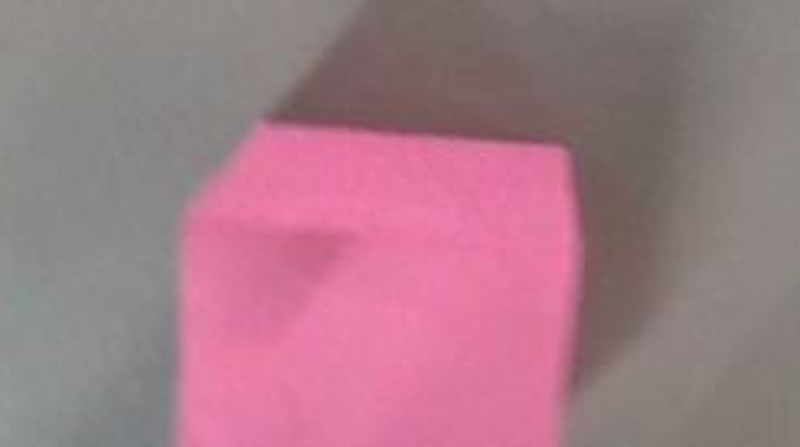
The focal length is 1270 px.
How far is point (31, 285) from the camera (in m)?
0.25
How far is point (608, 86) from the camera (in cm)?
23.8
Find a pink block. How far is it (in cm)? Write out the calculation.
Pixel: (383, 282)
Edge pixels: (180, 350), (567, 380)
Size in pixels = sqrt((567 - 180)**2 + (380 - 350)**2) = 388 px
Real size ~ 5.7 cm
Depth = focal length * real size / size in pixels = 1270 * 5.7 / 388 = 18.7 cm
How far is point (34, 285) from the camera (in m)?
0.25
